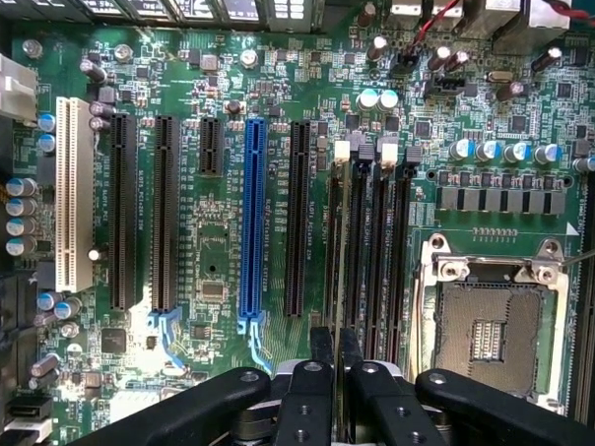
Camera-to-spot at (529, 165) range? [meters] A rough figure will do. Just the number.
0.18
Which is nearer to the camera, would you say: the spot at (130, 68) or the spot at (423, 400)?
spot at (423, 400)
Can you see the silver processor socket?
Yes.
